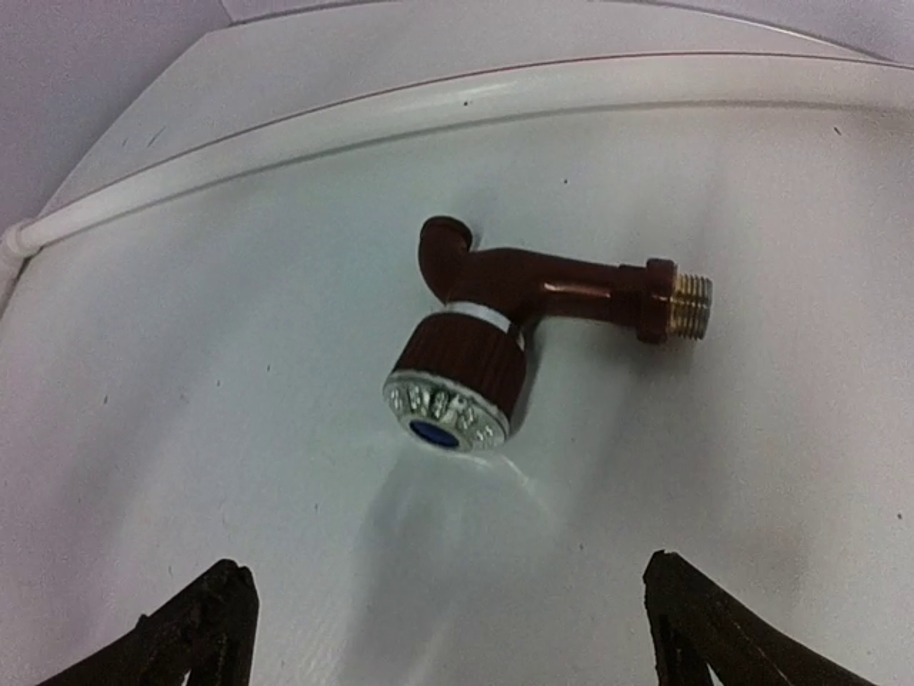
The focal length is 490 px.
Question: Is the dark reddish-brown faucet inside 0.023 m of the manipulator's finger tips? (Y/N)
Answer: N

